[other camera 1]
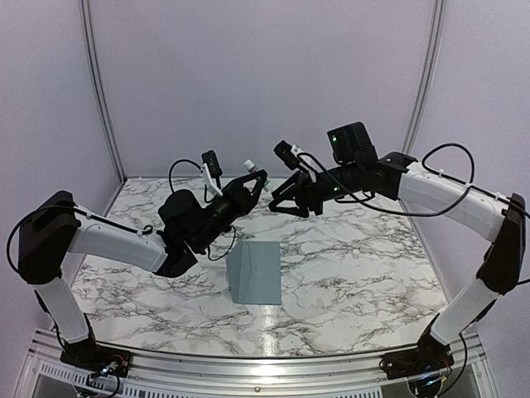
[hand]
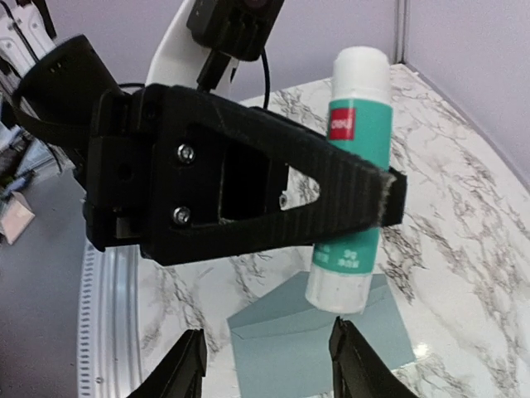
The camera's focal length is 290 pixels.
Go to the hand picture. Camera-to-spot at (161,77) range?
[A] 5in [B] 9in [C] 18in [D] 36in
A
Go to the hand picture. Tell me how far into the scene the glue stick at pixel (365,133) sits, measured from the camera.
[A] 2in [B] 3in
B
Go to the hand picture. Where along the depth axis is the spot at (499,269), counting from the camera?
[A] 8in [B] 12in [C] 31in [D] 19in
B
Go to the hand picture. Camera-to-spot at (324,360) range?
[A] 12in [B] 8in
A
